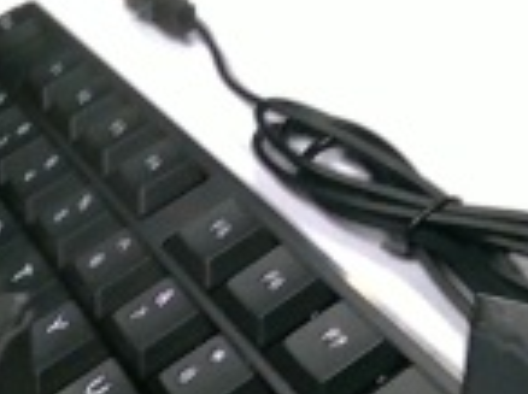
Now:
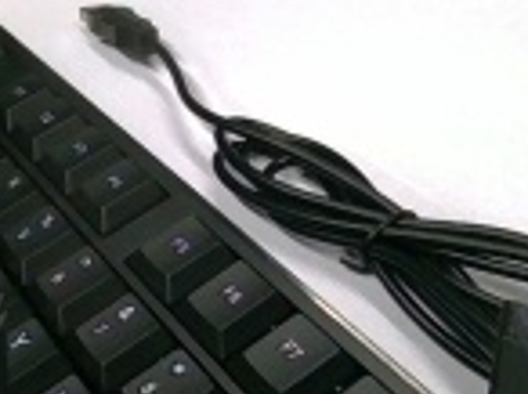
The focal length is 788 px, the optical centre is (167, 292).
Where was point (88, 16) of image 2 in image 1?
out of view
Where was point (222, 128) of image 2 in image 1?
[261, 108]
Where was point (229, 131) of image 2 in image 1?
[269, 112]
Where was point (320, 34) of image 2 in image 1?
[362, 11]
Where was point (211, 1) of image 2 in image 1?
out of view
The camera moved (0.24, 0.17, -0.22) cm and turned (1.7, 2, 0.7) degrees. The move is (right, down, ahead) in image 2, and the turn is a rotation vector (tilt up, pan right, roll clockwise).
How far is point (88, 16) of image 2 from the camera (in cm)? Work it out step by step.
In image 1: out of view, so can't triangulate
Estimated depth ≈ 27.2 cm
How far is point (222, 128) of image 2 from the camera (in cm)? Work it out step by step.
In image 1: (261, 108)
Lens distortion: small
Corrected for the turn = (261, 108) rotated by (-1.7, -2, -0.7) degrees = (231, 132)
Disparity in x = 231 - 222 = 9 px, too small to triangulate
Estimated depth ≈ 21.0 cm
